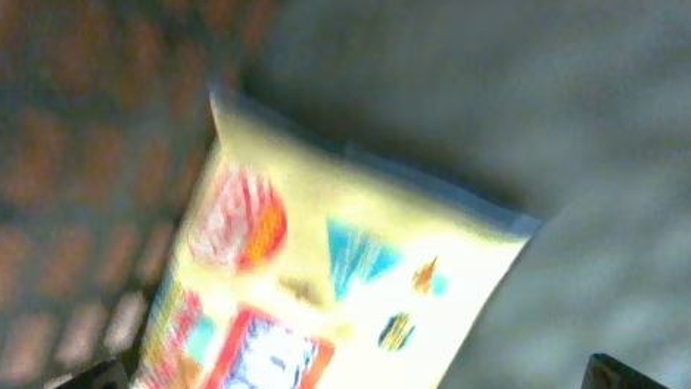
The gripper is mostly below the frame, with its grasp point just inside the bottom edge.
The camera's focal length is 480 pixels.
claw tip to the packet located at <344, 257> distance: 0.101 metres
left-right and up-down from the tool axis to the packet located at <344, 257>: 0.006 metres to the left; 0.029 metres down
